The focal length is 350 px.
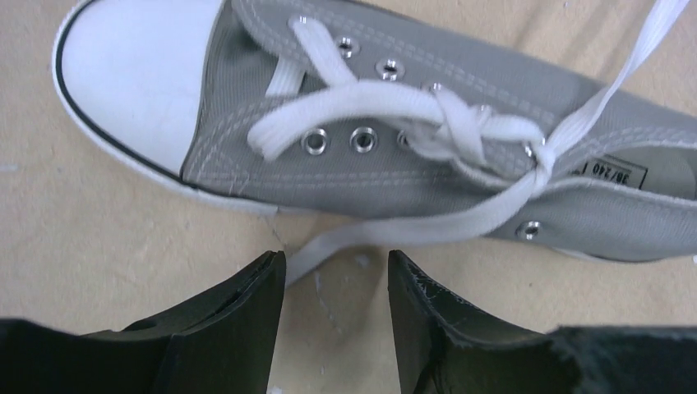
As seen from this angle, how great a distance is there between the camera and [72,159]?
0.151 metres

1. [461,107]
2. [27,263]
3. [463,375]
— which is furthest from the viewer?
[27,263]

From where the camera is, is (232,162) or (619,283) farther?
(619,283)

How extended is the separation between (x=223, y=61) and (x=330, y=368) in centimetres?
13.3

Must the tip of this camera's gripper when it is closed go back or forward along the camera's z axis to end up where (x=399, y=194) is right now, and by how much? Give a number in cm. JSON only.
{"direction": "back", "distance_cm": 2.8}

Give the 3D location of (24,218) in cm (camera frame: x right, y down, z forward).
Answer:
(-14.1, 0.8, 15.0)

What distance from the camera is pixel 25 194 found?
0.149 metres

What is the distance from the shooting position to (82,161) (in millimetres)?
151

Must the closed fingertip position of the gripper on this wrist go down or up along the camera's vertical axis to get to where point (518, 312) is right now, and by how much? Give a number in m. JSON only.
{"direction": "down", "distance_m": 0.028}

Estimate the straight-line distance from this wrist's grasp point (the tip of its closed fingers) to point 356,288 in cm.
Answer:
2.1

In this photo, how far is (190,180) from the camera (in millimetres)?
122

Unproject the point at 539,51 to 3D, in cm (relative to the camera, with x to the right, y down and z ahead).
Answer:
(8.7, -7.0, 16.4)

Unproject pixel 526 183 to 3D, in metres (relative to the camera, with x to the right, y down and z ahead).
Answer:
(0.048, -0.005, 0.098)

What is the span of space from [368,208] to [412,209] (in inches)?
0.59

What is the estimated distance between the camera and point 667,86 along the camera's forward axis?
6.66 inches

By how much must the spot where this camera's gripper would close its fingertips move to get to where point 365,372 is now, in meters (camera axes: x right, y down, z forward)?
(0.013, 0.053, 0.012)

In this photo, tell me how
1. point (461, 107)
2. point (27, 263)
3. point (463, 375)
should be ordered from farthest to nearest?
1. point (27, 263)
2. point (461, 107)
3. point (463, 375)

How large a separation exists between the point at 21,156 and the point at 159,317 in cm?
12.9

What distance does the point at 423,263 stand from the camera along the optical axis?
0.162 metres

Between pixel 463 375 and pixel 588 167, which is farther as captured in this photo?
pixel 588 167

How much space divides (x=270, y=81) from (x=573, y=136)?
93 mm

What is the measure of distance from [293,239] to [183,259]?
0.160 feet

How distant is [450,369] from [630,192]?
95 mm

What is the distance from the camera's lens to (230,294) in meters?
0.095

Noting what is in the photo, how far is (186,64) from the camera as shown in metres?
0.111

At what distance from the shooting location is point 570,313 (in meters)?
0.167

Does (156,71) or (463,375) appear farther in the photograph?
(156,71)
